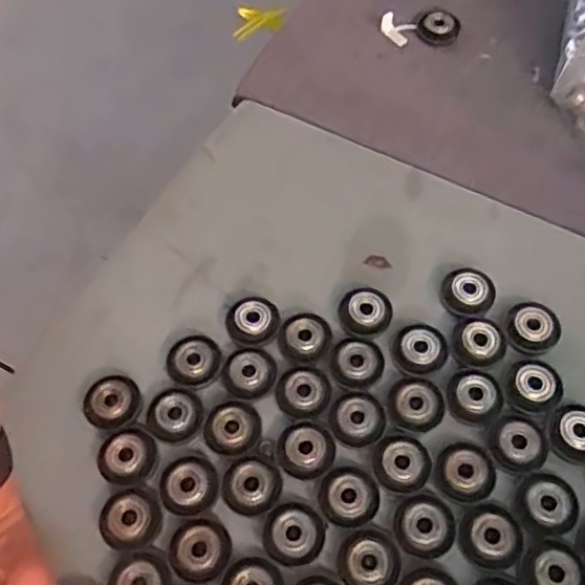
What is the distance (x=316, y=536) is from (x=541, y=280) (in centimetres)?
20.6

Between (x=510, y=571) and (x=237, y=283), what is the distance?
224mm

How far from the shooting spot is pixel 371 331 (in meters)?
0.406

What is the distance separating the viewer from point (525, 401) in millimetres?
384

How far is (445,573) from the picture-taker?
346 mm

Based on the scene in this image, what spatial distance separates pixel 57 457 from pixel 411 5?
0.411 m

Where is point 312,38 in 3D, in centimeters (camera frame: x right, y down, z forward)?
(1.6, -20.0, 53.8)

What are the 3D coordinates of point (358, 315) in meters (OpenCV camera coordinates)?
(0.039, 0.014, 0.411)

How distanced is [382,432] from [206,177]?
21.7 centimetres

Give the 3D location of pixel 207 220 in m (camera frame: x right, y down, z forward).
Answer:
(-0.058, -0.049, 0.466)

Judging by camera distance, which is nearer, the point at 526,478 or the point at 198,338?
the point at 526,478

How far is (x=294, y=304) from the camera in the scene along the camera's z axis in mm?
421

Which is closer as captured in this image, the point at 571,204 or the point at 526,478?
the point at 526,478

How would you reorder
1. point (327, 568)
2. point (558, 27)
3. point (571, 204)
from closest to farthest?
point (327, 568) < point (571, 204) < point (558, 27)

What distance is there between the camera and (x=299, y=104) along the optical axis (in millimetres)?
508

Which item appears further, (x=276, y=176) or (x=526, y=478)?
(x=276, y=176)

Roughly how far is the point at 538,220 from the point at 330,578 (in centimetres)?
26.0

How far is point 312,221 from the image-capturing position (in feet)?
1.497

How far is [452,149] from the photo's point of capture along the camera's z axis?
477 mm

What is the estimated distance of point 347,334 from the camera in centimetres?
40.7

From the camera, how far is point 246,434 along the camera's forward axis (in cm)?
38.7

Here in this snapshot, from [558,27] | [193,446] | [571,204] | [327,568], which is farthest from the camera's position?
[558,27]

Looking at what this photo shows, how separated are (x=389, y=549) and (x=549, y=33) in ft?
1.307
